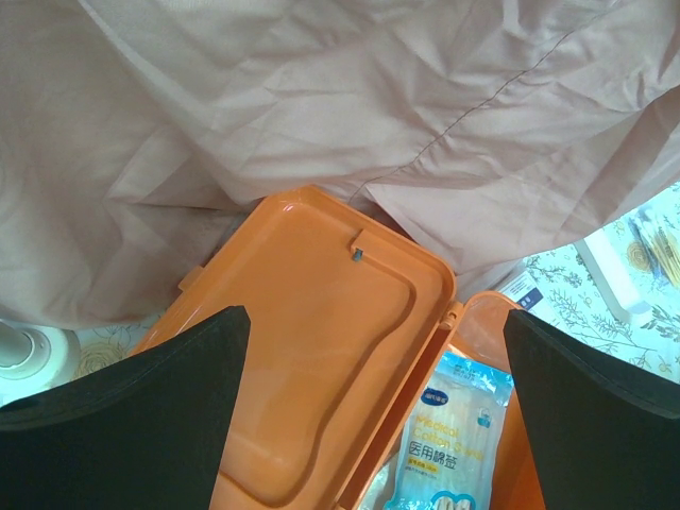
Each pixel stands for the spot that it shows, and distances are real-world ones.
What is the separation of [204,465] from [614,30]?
229mm

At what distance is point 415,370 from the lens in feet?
0.970

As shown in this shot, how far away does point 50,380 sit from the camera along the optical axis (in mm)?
346

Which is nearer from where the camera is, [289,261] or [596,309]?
[289,261]

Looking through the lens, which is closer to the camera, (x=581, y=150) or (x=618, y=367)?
(x=618, y=367)

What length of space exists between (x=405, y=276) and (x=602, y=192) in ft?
0.526

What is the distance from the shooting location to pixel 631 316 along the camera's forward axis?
0.443 metres

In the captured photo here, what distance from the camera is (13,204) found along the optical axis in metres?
0.233

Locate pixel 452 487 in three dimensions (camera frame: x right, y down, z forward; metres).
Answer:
(0.091, 0.189, 0.360)

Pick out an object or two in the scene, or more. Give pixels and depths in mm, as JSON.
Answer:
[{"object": "swab pack", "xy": [459, 425], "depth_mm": 384}, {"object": "lid", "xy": [326, 319], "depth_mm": 325}]

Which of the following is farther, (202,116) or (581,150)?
(581,150)

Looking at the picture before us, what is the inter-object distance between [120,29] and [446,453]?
0.360 meters

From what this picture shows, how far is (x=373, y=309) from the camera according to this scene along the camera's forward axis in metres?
0.328

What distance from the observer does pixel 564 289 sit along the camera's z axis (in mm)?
467

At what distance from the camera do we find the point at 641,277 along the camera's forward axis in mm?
489

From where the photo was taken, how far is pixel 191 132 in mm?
227

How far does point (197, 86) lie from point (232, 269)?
6.10 inches

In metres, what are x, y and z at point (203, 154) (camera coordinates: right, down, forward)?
(-0.072, -0.053, 0.251)
